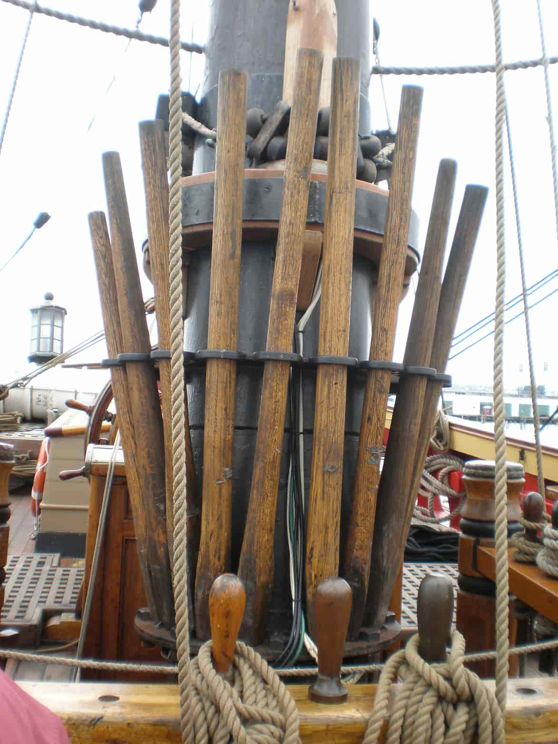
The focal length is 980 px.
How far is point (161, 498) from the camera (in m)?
3.594
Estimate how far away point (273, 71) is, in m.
3.931
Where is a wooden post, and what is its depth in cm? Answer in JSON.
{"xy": [278, 339], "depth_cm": 344.4}
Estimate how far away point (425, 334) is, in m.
3.645
